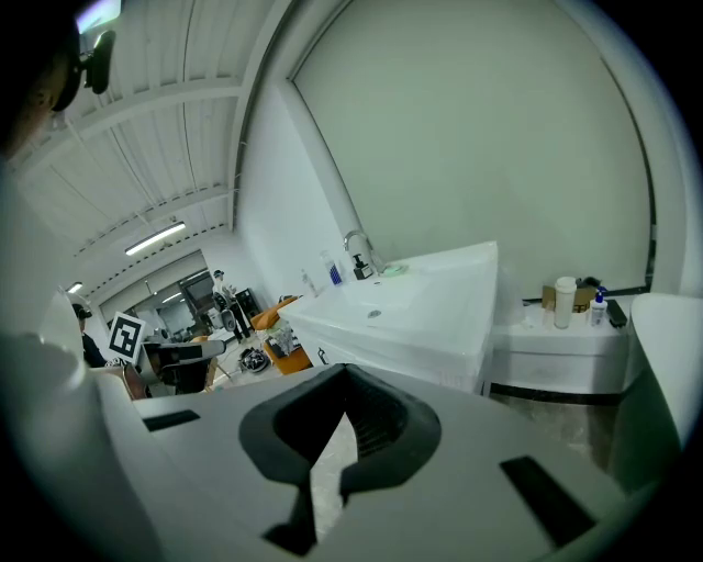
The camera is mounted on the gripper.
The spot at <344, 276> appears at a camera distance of 111.4 cm.
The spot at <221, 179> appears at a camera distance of 200.3 cm.
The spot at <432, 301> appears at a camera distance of 37.3 cm.
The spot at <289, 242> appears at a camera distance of 160.0 cm.
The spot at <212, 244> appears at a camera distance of 333.8 cm.
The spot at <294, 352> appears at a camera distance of 129.0 cm.
